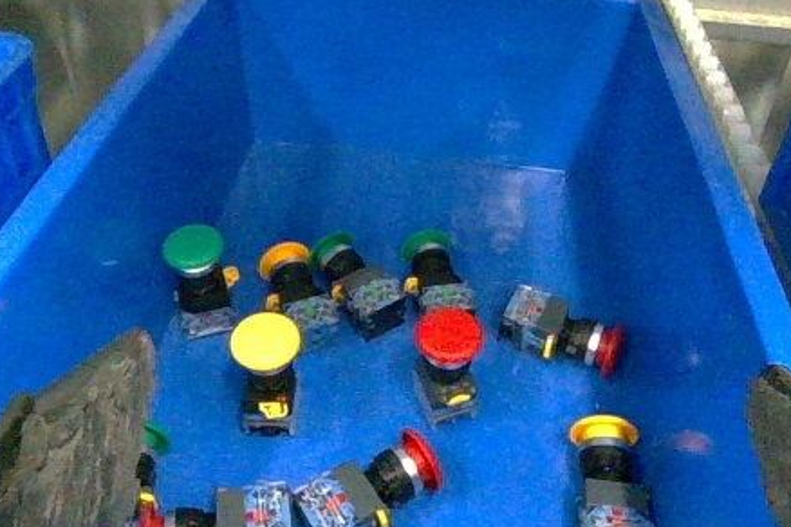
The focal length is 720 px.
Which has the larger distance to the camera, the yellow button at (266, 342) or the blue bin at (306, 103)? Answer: blue bin
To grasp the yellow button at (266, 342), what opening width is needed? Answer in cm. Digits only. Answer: 3.9
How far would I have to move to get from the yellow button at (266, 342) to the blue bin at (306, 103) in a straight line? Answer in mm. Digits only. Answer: 311
